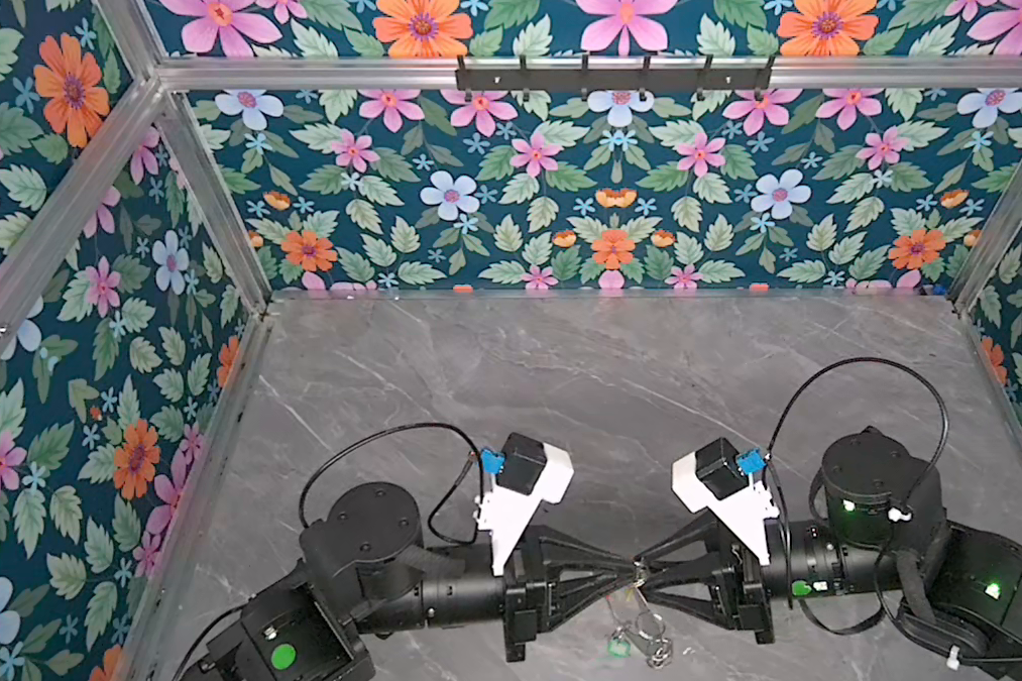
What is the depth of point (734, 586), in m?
0.532
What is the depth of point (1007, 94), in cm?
99.4
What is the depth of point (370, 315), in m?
1.213
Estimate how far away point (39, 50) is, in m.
0.781
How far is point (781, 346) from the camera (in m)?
1.171
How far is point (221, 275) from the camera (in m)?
1.176
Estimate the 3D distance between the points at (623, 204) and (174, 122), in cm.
63.3
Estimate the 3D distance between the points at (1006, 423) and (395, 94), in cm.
101.6
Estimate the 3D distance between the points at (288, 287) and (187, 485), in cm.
36.9
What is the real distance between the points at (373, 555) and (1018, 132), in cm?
104.2
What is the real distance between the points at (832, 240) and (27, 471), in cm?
111.8
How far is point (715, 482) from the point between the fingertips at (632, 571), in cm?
10.1
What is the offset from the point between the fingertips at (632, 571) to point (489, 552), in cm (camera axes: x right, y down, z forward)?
-10.3, -2.3, -3.5
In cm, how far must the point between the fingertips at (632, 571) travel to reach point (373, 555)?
20.3
